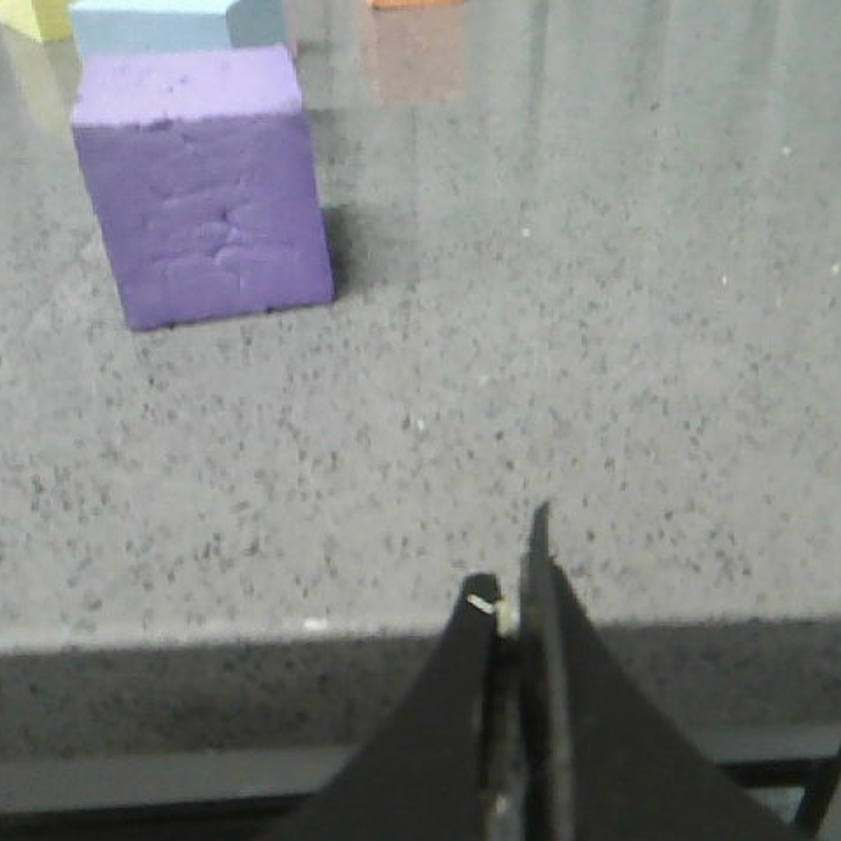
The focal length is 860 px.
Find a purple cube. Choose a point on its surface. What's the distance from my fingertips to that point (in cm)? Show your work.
Where the fingertips would meet: at (523, 636), depth: about 11.7 cm
Purple cube: at (193, 141), depth: about 22.6 cm
Forward = object depth - fingertip depth = 22.6 - 11.7 = 10.9 cm
Right of the fingertips: about -8.3 cm
Down from the fingertips: about -9.9 cm
Total distance = sqrt(forward^2 + right^2 + down^2) = sqrt(10.9^2 + (-8.3)^2 + (-9.9)^2) = 16.9 cm
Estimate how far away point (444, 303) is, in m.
0.26
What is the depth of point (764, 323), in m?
0.25
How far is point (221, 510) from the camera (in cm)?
19.3
